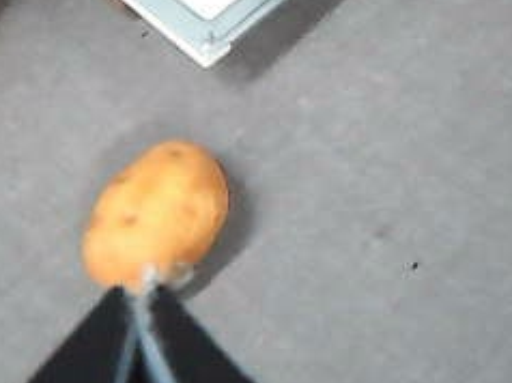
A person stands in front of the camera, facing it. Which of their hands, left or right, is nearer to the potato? Right
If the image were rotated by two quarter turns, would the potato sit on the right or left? Right
